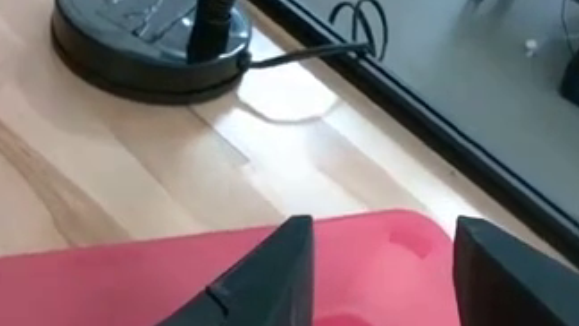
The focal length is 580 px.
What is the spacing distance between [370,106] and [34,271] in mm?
283

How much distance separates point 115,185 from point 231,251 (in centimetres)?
10.7

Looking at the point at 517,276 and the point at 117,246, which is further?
the point at 117,246

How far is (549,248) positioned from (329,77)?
196 millimetres

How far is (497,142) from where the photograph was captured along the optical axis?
1996mm

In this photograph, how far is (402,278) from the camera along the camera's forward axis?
264 millimetres

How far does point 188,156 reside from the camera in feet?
1.102

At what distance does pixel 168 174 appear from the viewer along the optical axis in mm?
323

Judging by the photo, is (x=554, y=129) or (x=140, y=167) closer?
(x=140, y=167)

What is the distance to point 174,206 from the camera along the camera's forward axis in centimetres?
30.8

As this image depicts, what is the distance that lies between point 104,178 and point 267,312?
25.6 cm

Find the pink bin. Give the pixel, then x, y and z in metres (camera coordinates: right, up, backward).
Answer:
(40, 298), at (-0.083, -0.045, -0.203)

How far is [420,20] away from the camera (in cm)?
250.8

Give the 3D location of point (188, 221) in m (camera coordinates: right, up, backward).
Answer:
(-0.051, -0.029, -0.304)

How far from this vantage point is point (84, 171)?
309 mm

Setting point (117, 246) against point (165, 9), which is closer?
point (117, 246)

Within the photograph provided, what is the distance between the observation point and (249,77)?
0.407 metres

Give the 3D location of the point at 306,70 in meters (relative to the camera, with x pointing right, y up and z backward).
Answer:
(0.014, 0.069, -0.436)
